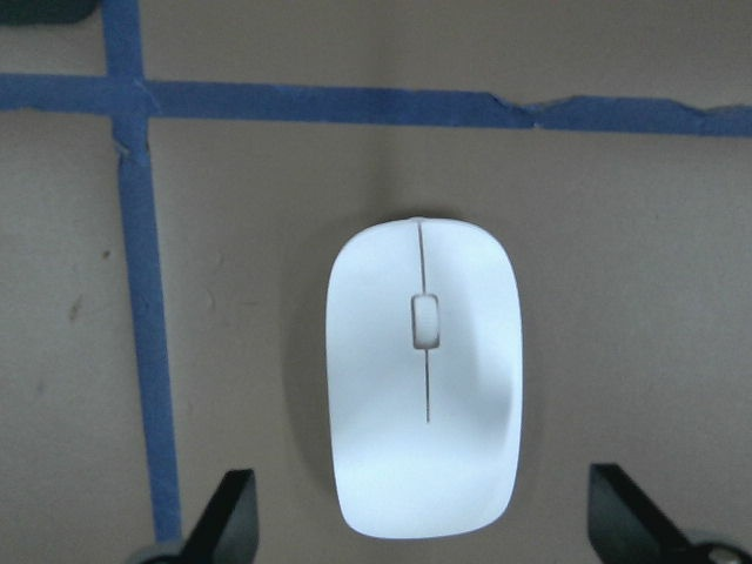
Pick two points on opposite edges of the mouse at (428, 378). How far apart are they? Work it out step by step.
Real size: about 5.8 cm
Edge pixels: (327, 378), (522, 378)
Size in pixels = 522 - 327 = 195 px
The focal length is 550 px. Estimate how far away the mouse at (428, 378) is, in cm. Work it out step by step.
Distance = focal length * real size / size in pixels = 550 * 5.8 / 195 = 16.4 cm
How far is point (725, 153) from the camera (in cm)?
16.5
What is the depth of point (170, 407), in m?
0.183
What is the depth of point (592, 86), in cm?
15.7
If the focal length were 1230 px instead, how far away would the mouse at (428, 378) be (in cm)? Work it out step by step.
Distance = focal length * real size / size in pixels = 1230 * 5.8 / 195 = 36.6 cm
